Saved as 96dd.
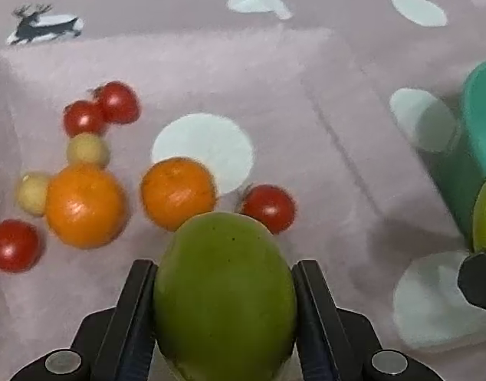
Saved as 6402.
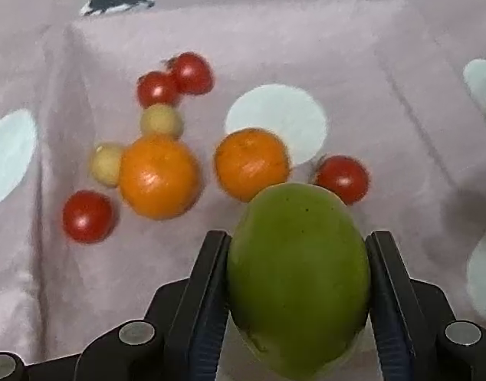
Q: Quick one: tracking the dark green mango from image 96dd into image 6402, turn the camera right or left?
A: Right
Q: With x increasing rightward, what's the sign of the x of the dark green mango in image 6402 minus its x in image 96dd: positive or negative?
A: Positive
